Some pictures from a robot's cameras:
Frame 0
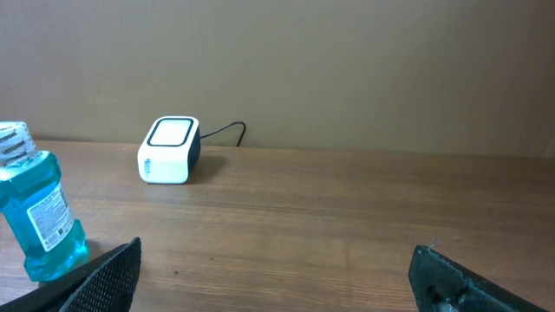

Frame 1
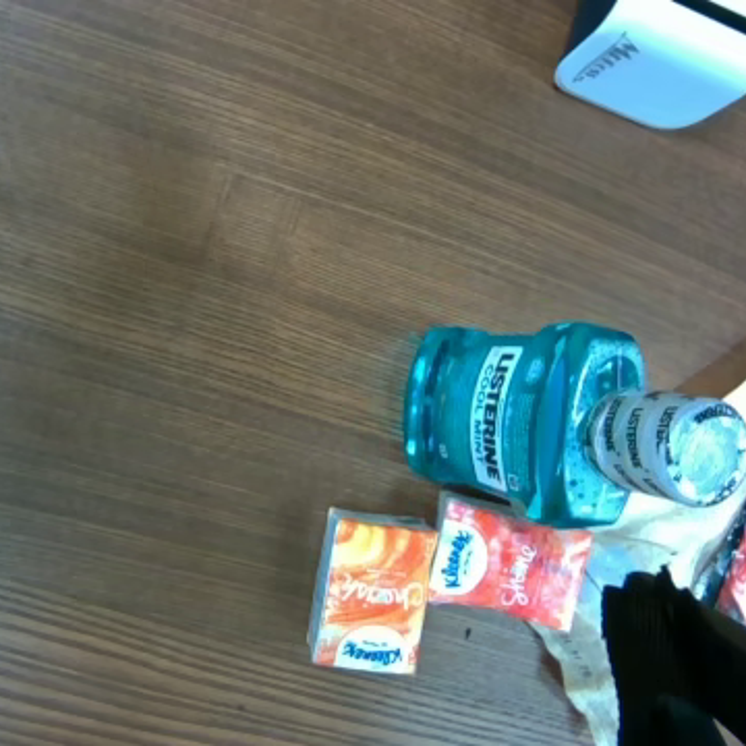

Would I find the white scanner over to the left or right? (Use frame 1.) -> Right.
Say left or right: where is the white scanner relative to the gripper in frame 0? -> Left.
